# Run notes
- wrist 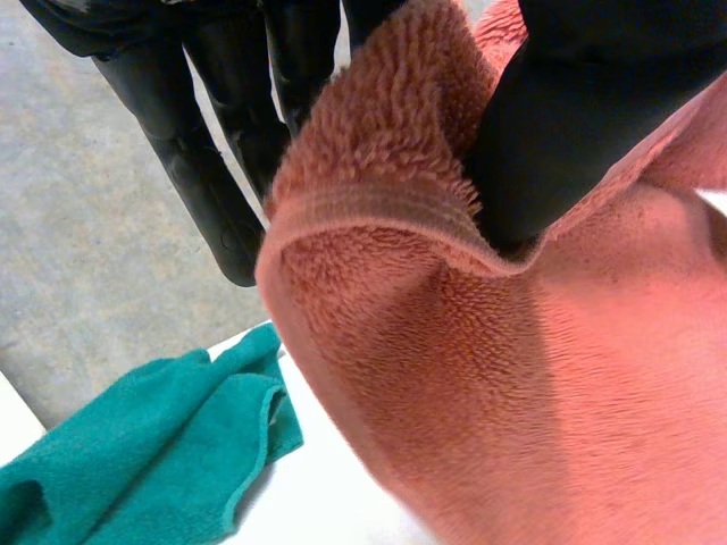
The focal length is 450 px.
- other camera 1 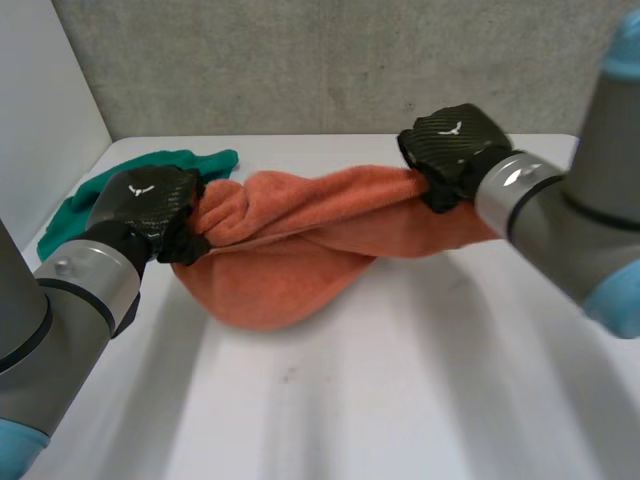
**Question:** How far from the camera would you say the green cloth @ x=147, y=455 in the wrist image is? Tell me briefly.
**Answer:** 368 mm, roughly.

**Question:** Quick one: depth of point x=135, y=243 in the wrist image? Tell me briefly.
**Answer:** Roughly 655 mm from the viewpoint.

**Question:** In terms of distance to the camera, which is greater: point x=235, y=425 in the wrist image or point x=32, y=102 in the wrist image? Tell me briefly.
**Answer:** Farther: point x=32, y=102 in the wrist image

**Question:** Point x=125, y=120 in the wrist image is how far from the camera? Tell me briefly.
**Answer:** Roughly 617 mm.

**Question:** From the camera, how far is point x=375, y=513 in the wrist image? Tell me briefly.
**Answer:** Somewhere near 298 mm.

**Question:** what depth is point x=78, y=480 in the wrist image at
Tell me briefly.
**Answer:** Estimated at 335 mm.

